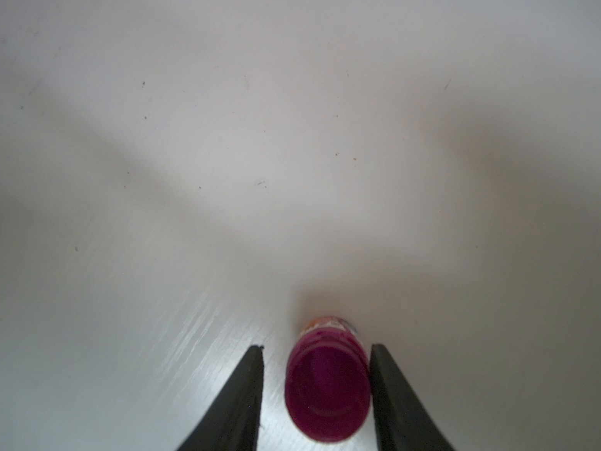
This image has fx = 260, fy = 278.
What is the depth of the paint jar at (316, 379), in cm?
9.1
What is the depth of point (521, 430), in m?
0.112
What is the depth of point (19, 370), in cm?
12.0
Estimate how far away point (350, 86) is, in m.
0.135
